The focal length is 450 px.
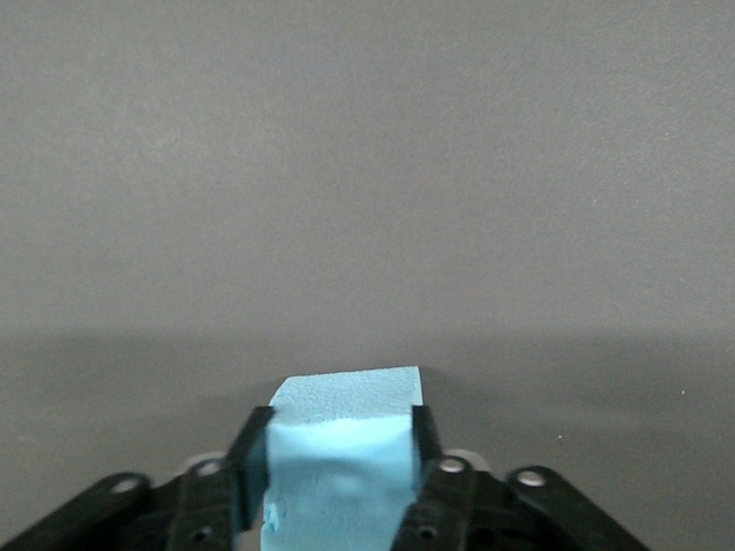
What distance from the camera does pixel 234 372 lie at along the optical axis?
0.680 feet

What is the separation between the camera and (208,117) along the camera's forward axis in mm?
198

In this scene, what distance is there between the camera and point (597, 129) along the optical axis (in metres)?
0.19

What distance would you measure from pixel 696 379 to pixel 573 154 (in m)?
0.12

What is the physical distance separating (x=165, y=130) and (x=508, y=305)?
0.569 ft

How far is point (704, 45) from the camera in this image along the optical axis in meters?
0.18

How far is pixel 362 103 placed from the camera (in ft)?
0.64

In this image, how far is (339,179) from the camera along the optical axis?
0.646ft

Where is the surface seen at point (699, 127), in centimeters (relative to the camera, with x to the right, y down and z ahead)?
(13.9, -6.4, 18.6)

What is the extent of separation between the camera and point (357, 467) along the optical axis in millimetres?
143

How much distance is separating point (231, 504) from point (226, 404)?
11.9 centimetres

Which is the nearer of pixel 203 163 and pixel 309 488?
pixel 309 488

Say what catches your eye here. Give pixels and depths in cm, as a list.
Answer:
- blue block [346, 403]: 16.2 cm

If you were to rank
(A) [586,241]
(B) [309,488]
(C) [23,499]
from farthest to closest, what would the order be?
(C) [23,499]
(A) [586,241]
(B) [309,488]

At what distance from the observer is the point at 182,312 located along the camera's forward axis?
20.6cm

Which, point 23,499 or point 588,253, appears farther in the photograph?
point 23,499

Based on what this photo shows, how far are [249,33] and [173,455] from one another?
0.647 ft

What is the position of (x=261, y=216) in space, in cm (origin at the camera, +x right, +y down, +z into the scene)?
(-4.9, -2.9, 20.0)
